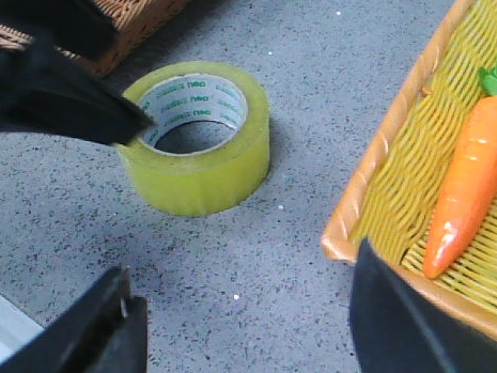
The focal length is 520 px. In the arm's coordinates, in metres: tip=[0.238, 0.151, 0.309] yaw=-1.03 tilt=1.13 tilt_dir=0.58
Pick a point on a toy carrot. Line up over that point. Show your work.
Toy carrot: at (478, 174)
Where the gripper would land: below the image
Offset right in the image ≈ 0.131 m
Offset up in the image ≈ 0.158 m
Image right, in the arm's axes = (cos(yaw), sin(yaw)) = (cos(-1.03), sin(-1.03)) = (0.515, -0.857)
Image up, in the arm's axes = (-sin(yaw), cos(yaw)) = (0.857, 0.515)
Move = offset right × image right + offset up × image up = 0.131 × (0.515, -0.857) + 0.158 × (0.857, 0.515) = (0.203, -0.031) m
Goal = tip + move = (0.238, 0.151) + (0.203, -0.031) = (0.441, 0.120) m
Distance to move = √(0.203² + (-0.031)²) = 0.205 m
Lined up to begin with (within 0.02 m)? 0.205 ≥ 0.02, so no
